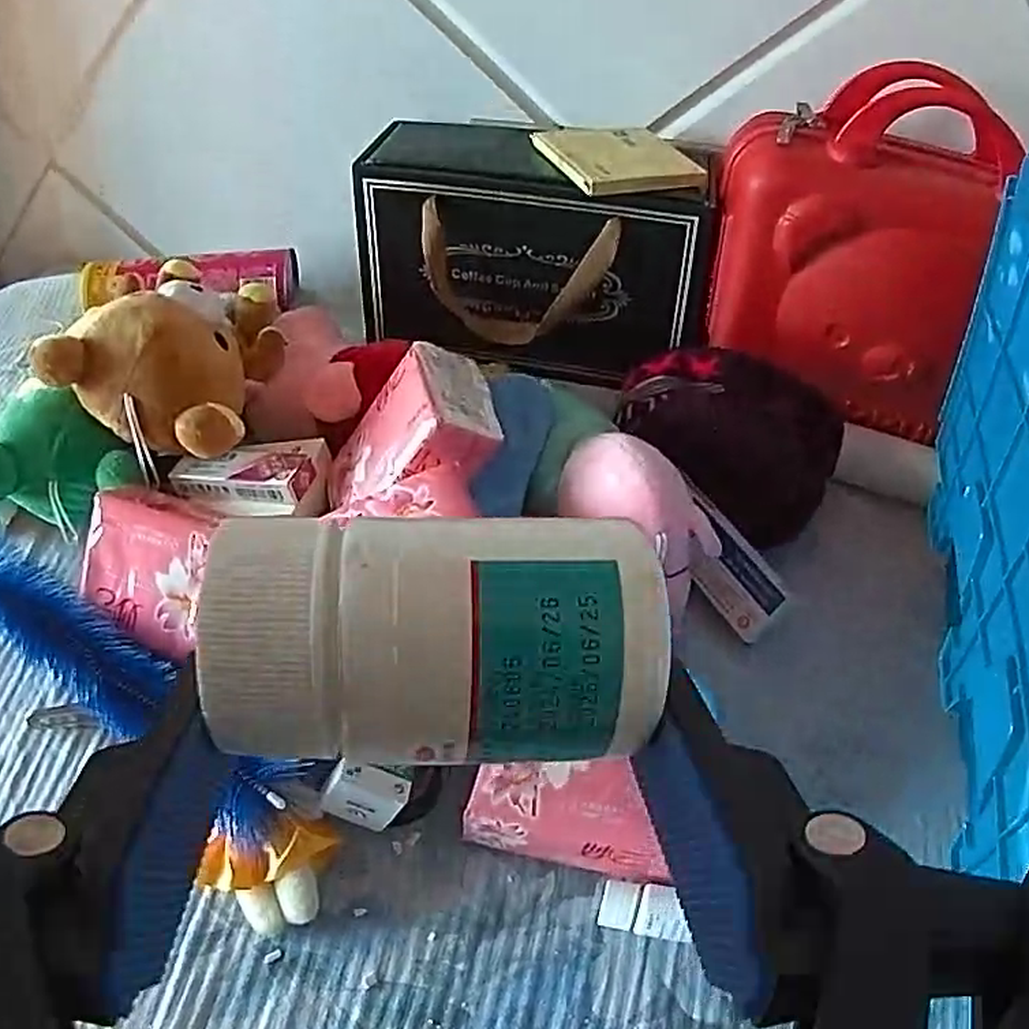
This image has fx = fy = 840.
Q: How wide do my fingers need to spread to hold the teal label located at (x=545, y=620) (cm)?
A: 1.8 cm
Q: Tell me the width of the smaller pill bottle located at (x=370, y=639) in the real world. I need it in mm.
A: 31 mm
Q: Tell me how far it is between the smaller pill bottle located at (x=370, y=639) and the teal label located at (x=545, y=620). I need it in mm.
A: 21 mm
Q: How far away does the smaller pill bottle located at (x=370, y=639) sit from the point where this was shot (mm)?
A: 99 mm
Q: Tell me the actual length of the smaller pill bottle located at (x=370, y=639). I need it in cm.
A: 5.8 cm
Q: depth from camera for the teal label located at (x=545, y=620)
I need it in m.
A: 0.099 m
